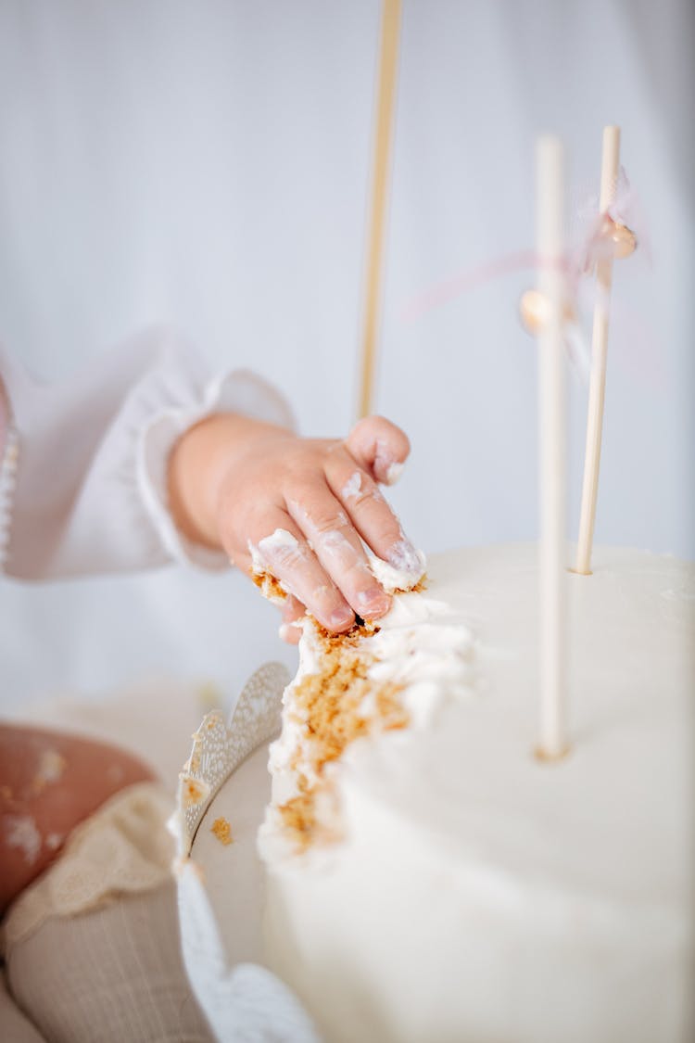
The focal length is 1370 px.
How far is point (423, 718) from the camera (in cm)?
35.5
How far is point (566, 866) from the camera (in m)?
0.314
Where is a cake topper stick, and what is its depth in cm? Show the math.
Position in the image: (551, 448)
Edges: (551, 140), (551, 756)
Size in pixels = 756 - 140 = 616 px
Real size ~ 14.0 cm
Distance = focal length * real size / size in pixels = 1370 * 14.0 / 616 = 31.1 cm
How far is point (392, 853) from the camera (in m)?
0.330
